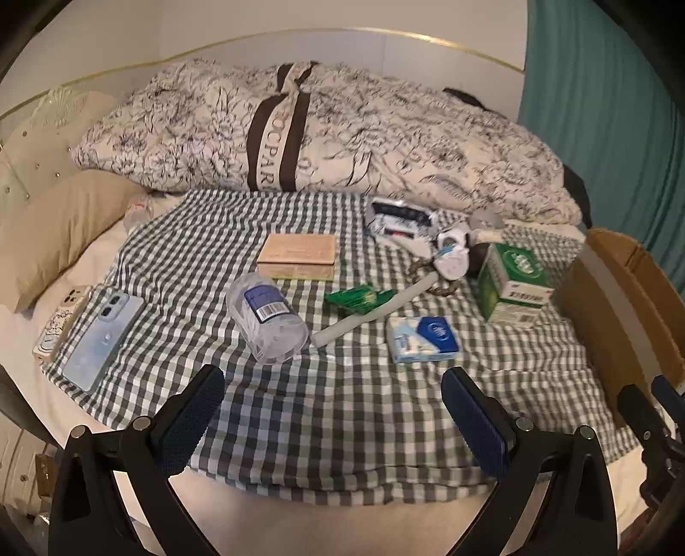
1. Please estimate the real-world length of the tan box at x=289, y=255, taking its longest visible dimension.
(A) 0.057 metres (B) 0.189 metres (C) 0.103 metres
C
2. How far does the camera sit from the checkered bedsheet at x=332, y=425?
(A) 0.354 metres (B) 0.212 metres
B
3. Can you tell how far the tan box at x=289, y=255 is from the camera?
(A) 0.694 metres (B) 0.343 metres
B
